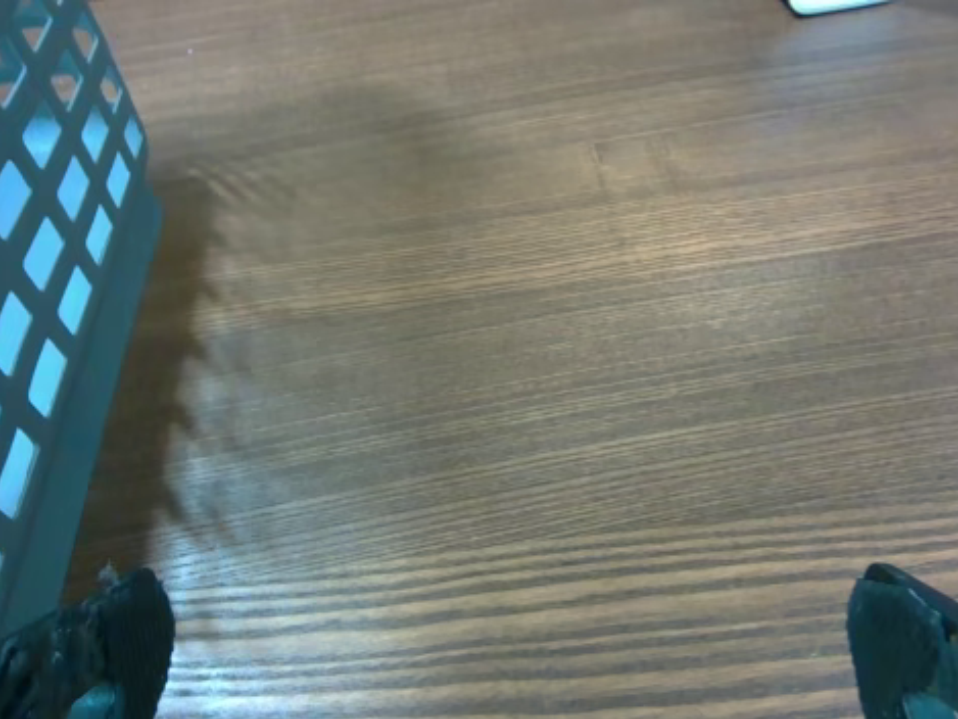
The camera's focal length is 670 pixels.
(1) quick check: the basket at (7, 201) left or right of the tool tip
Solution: left
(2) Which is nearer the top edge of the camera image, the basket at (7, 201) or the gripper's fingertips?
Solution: the basket at (7, 201)
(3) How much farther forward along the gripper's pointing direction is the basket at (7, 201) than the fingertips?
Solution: ~14.2 cm
